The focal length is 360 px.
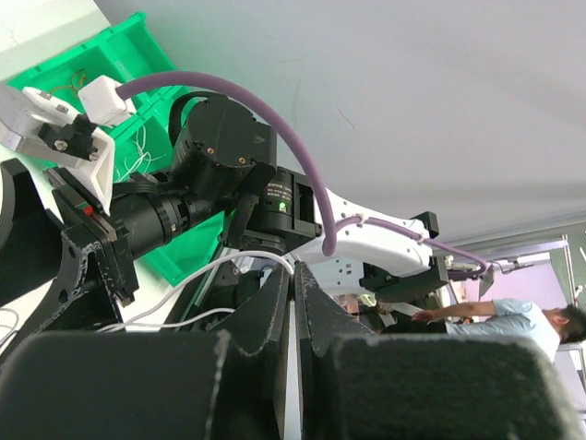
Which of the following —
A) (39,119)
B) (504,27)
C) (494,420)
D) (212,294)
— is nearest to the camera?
(494,420)

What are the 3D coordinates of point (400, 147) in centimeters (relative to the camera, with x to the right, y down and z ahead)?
(22.2, -15.0, 74.3)

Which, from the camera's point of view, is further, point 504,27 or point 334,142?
point 334,142

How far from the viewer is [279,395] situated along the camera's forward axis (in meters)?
0.061

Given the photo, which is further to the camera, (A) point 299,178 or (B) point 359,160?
(B) point 359,160

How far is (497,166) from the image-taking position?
2.355 ft

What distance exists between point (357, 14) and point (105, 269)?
582mm

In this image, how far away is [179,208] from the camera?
28.3 centimetres

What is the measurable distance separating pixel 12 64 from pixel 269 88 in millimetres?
413

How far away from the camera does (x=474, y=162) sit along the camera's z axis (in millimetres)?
725

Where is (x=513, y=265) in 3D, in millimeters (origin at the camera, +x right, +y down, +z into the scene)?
(1715, 351, 2772)

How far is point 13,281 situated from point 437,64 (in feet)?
2.174

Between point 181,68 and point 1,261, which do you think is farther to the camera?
point 181,68

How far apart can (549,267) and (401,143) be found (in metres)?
3.246

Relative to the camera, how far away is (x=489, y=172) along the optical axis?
0.731 m

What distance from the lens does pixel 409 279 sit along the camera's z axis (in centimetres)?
45.3

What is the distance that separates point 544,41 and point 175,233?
2.086ft

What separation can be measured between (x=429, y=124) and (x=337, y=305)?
687 mm

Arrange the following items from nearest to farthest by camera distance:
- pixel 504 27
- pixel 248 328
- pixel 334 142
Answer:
1. pixel 248 328
2. pixel 504 27
3. pixel 334 142

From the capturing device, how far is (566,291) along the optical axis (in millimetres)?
3009

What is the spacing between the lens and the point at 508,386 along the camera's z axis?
0.098ft

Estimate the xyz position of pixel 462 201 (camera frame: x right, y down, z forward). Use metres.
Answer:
(0.373, -0.040, 0.788)

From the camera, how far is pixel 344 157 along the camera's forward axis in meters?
0.789
